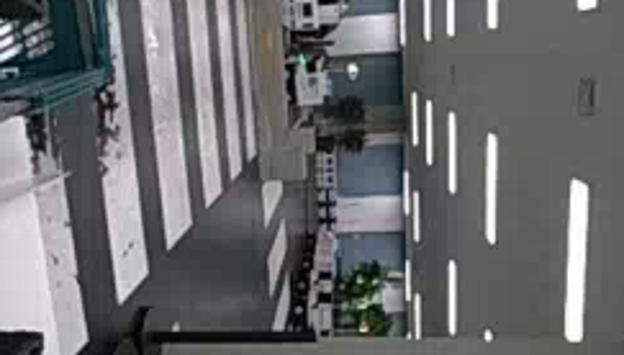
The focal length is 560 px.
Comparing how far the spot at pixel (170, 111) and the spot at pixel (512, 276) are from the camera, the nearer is the spot at pixel (170, 111).
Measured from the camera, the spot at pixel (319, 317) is 9.5 m away.
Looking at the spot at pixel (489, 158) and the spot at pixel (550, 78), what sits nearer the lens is the spot at pixel (550, 78).
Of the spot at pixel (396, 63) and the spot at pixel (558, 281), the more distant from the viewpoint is the spot at pixel (396, 63).
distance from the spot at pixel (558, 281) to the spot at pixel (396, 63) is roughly 8.4 m
